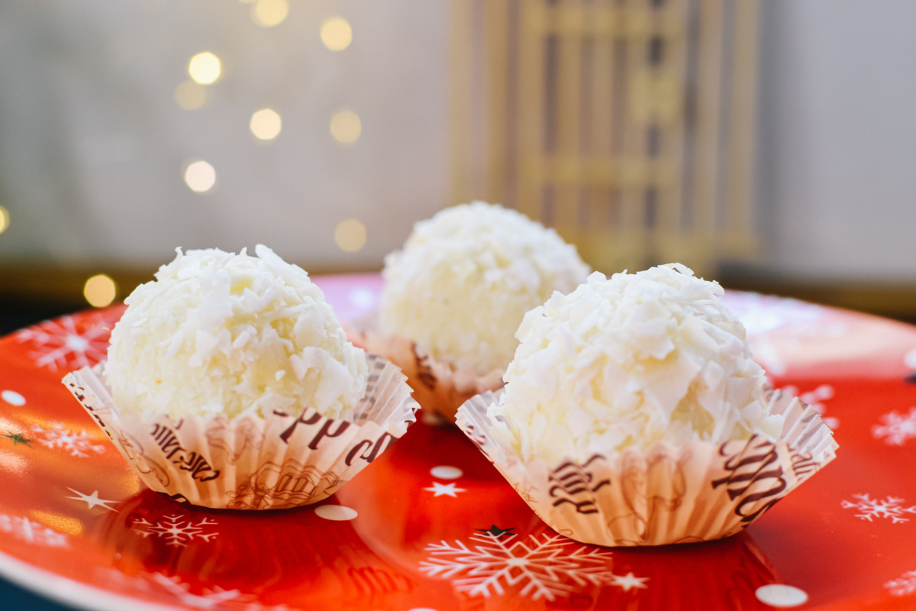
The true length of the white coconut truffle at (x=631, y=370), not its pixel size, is 1.4 inches.
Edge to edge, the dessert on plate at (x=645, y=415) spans 2.0 inches.
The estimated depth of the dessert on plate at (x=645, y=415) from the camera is 6.6 inches.
